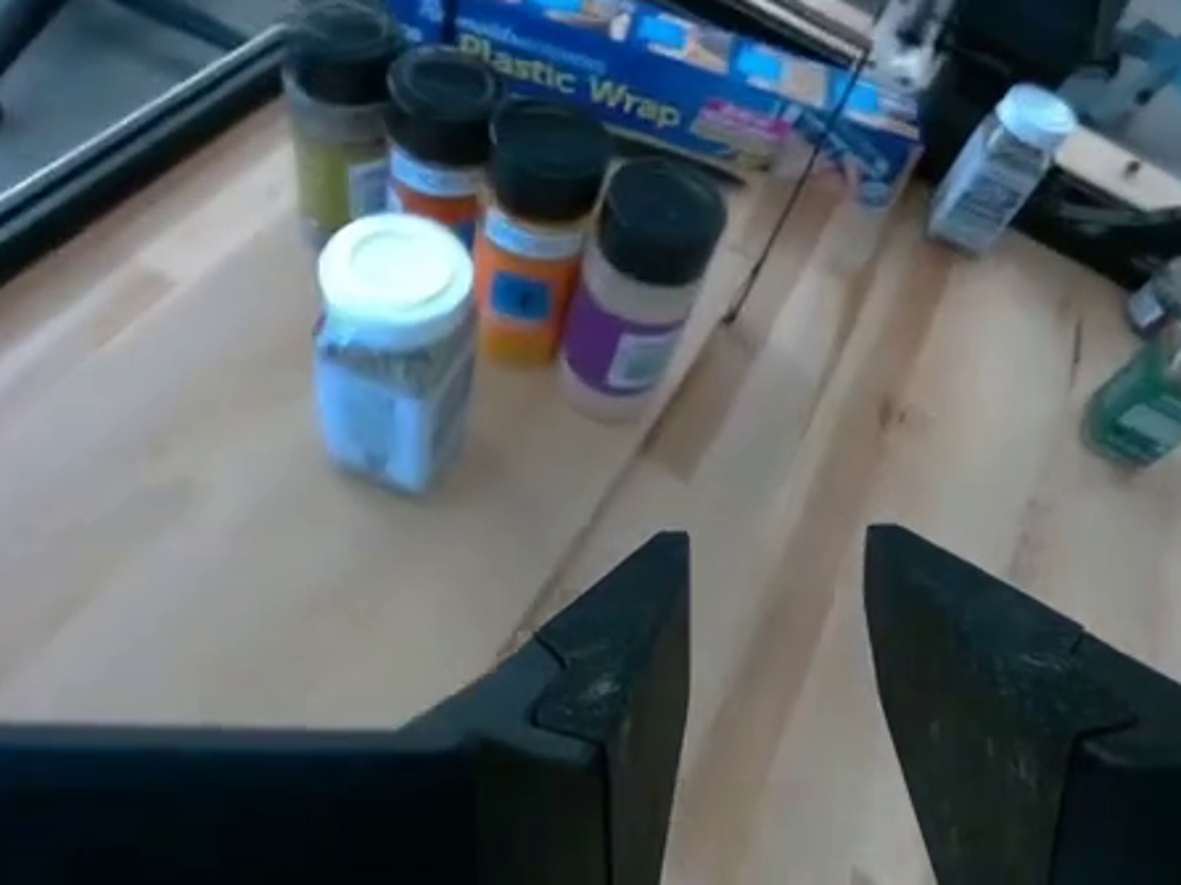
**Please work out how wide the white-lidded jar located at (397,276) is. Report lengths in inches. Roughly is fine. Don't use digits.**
Two inches.

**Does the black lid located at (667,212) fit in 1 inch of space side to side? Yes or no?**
No.

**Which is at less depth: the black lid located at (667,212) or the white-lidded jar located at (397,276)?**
The white-lidded jar.

